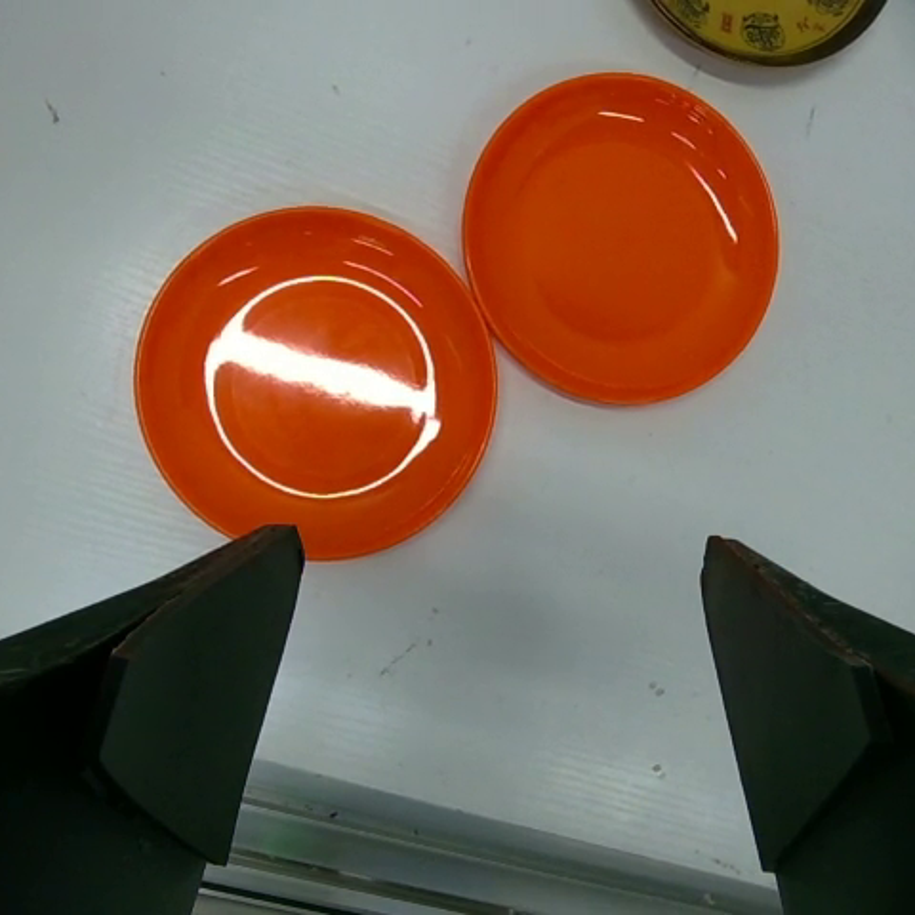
Is my hand over to the right of the yellow-brown patterned plate at x=774, y=33? Answer yes or no.
No.
So if the arm pushes the gripper 20in forward, do the fingertips end up past the yellow-brown patterned plate at x=774, y=33 or not? Answer yes or no.
Yes.
